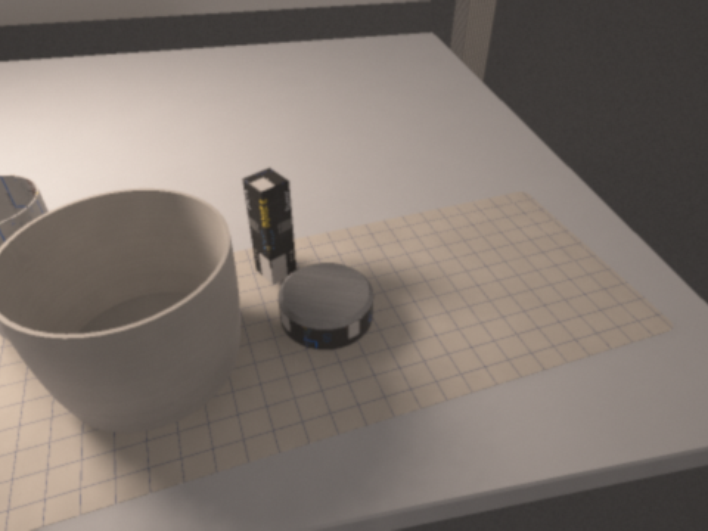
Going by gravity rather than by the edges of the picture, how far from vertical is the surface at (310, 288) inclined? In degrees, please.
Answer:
90
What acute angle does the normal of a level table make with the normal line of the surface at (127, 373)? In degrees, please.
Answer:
88
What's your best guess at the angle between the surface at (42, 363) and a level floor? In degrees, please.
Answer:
88
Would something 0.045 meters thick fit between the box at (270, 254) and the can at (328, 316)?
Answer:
no
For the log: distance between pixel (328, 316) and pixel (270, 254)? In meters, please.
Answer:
0.096
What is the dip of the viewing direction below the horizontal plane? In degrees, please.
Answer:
41
